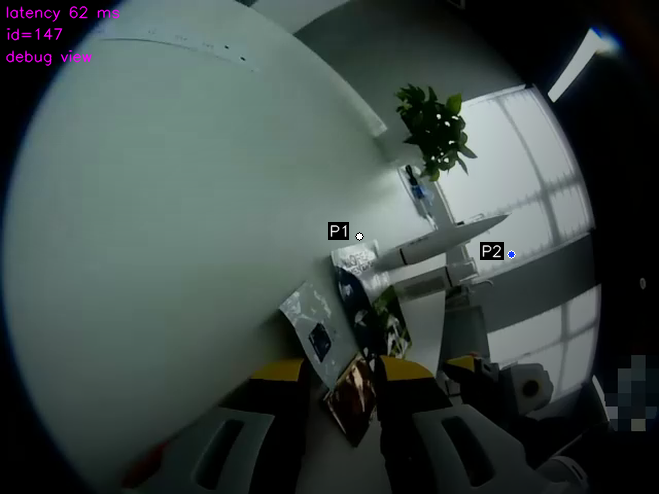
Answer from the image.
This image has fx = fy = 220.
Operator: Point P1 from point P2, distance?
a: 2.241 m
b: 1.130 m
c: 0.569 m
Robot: a
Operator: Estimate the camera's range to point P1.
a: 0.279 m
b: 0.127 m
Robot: a
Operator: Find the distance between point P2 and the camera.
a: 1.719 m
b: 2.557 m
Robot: a
